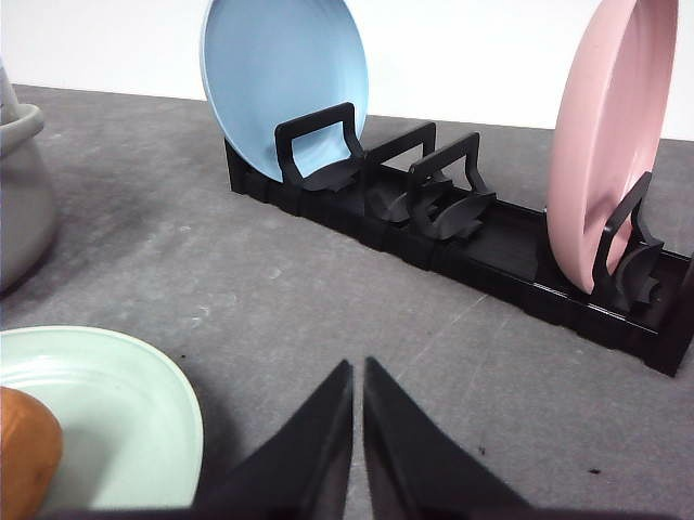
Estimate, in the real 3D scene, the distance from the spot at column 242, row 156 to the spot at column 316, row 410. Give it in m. about 0.358m
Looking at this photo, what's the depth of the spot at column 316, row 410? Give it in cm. about 9.6cm
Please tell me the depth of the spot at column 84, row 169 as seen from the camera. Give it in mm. about 534mm
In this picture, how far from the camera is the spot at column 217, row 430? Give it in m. about 0.253m
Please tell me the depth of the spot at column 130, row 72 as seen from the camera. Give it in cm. about 78.0cm
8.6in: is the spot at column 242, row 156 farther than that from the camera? yes
